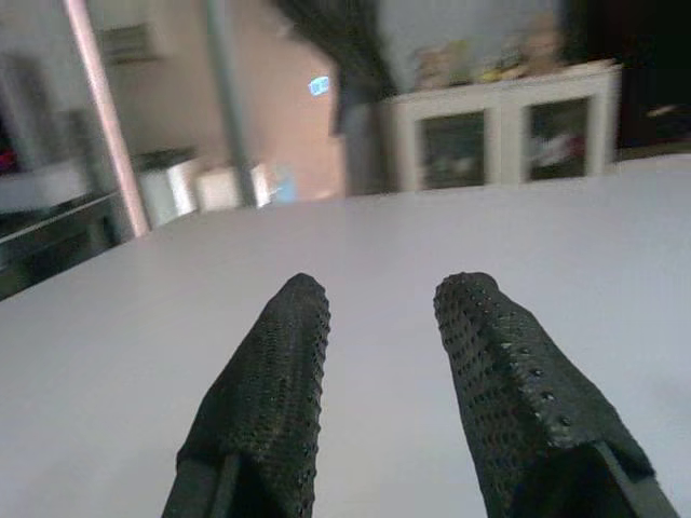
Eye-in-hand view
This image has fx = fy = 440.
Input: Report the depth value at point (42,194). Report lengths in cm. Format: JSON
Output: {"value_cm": 96.7}
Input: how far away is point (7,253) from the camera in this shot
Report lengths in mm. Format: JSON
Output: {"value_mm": 838}
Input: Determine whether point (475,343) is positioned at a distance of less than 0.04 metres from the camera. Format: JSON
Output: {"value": false}
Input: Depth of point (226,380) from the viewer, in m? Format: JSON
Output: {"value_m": 0.065}
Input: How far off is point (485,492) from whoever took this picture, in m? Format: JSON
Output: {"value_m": 0.071}
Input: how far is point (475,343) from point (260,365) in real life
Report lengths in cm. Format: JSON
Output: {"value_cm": 3.7}
